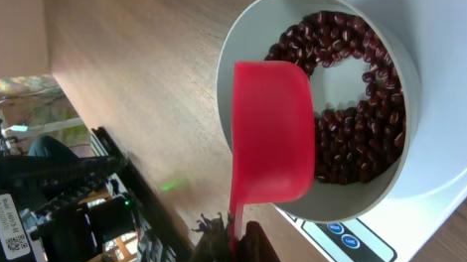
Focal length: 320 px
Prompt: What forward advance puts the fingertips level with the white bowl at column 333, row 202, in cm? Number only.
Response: 7.1

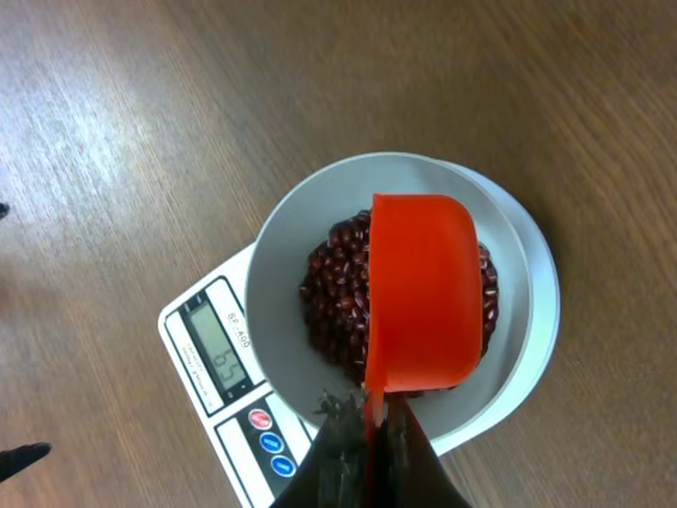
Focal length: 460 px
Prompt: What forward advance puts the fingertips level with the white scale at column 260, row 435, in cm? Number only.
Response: 12.3

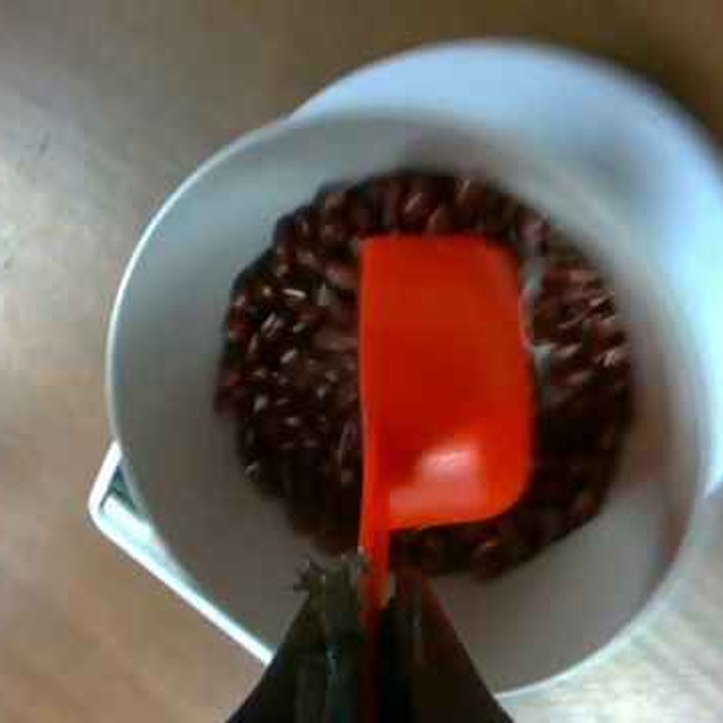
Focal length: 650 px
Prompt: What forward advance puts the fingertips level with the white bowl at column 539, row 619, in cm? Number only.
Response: 3.2

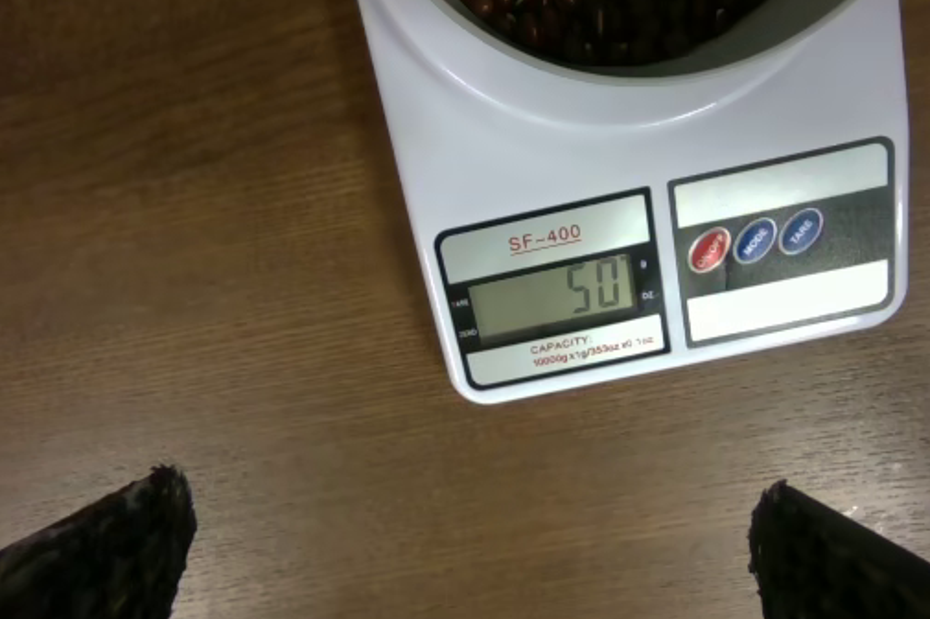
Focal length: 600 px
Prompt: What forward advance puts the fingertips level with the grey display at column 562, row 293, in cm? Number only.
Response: 10.4

